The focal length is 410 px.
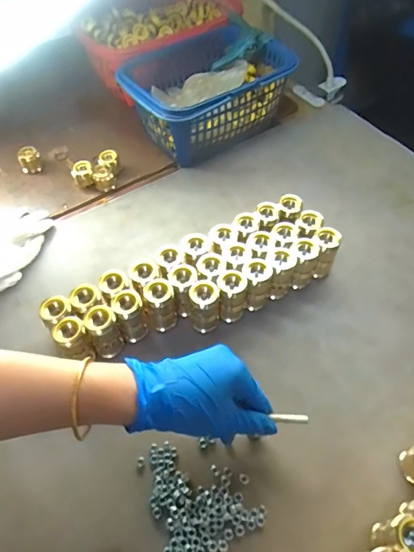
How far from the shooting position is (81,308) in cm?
44.0

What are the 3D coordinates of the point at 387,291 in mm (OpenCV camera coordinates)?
(220, 19, 505)

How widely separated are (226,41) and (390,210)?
388 mm

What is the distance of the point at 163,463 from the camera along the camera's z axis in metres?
0.391

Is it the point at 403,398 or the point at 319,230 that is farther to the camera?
the point at 319,230

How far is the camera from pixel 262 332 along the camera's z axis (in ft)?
1.567

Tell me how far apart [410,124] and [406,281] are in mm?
1233

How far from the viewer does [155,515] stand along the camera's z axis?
36.5 cm

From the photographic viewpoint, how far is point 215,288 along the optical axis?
1.449 feet

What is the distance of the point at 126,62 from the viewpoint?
64.0 centimetres

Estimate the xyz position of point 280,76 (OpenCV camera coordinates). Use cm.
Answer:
(10.5, -28.6, 59.4)

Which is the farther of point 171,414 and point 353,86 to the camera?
point 353,86

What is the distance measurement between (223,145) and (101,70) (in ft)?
0.839

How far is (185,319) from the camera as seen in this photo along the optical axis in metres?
0.488

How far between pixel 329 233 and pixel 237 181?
190 mm

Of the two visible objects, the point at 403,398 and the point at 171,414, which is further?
the point at 403,398

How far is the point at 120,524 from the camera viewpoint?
0.363 meters

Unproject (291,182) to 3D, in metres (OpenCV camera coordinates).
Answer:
(0.124, -0.137, 0.603)

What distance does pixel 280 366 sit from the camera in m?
0.454

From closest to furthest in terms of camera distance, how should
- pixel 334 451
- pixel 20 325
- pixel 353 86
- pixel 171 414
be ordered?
pixel 171 414
pixel 334 451
pixel 20 325
pixel 353 86

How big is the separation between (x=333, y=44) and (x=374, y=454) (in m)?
1.233

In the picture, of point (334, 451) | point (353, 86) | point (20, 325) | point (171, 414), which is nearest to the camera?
point (171, 414)

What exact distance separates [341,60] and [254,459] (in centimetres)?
129.5
